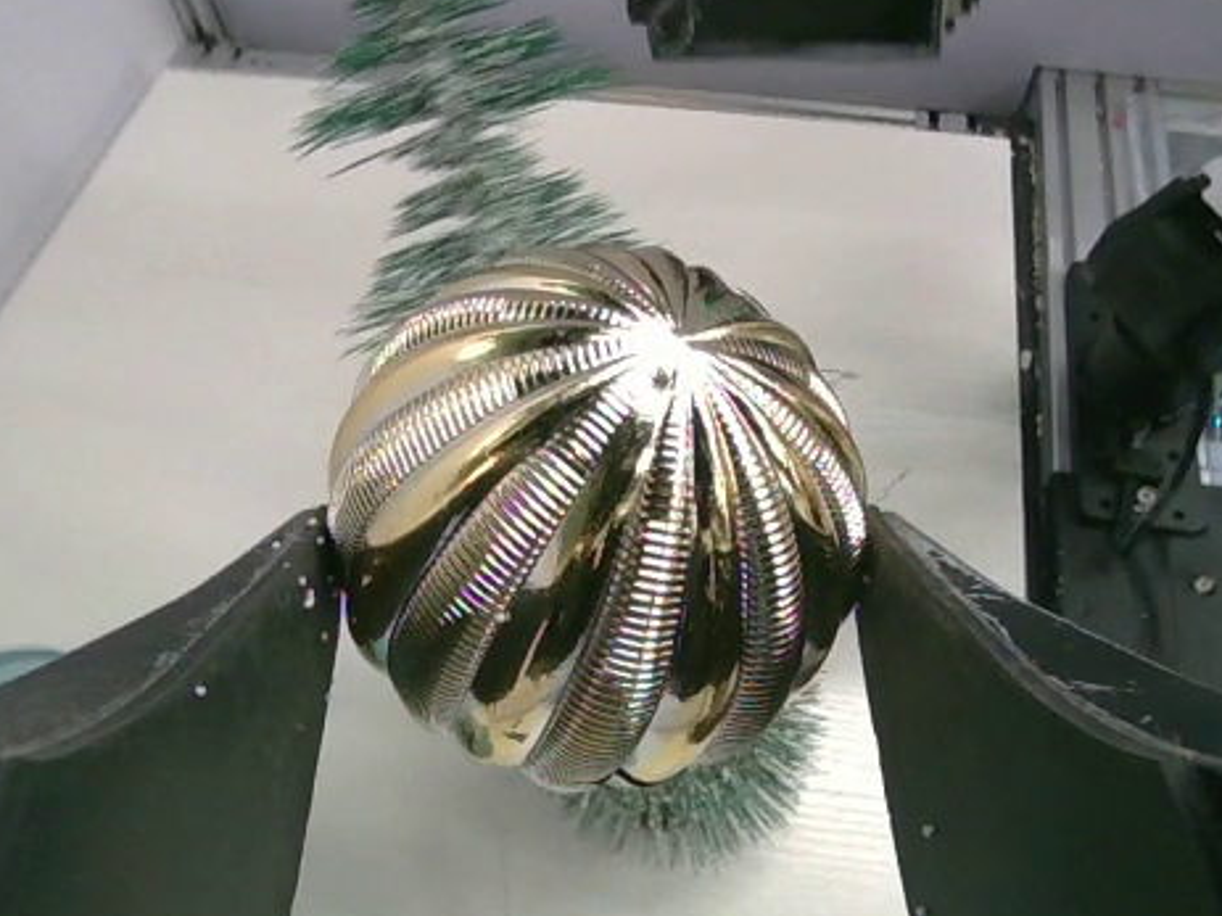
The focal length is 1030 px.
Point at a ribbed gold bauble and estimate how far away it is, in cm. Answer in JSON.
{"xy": [605, 521], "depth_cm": 12.4}
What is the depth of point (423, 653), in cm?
12.9
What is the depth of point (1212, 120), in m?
0.774
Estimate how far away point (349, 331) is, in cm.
70.3
